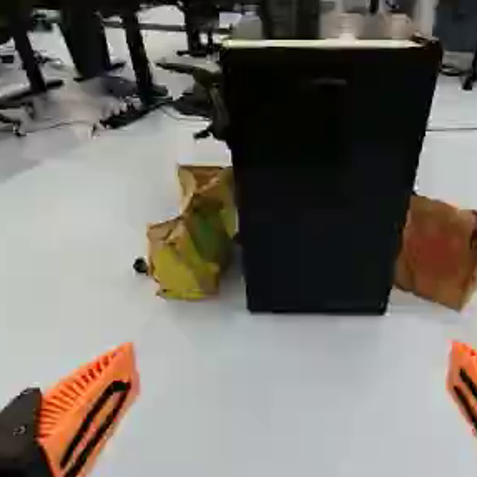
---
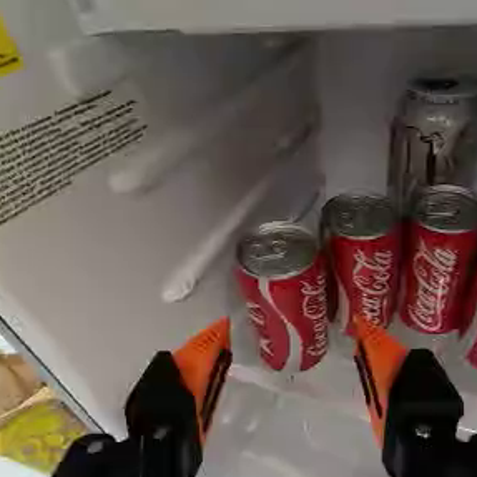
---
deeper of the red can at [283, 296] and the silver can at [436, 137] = The silver can
